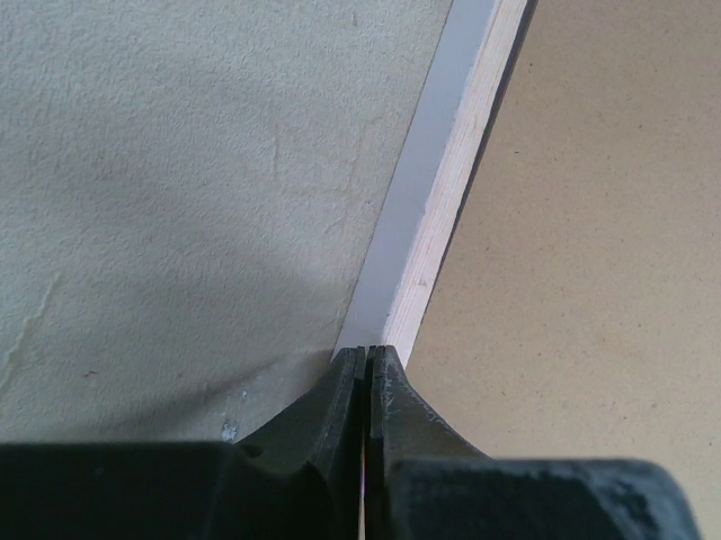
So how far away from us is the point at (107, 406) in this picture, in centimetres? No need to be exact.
About 13cm.
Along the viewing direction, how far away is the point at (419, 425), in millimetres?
About 85mm.
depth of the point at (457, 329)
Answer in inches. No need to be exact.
Looks like 8in.
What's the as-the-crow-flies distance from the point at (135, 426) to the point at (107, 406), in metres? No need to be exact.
My estimate is 0.01m.
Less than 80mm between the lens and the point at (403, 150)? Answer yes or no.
No.
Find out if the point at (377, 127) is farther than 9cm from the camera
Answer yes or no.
Yes.
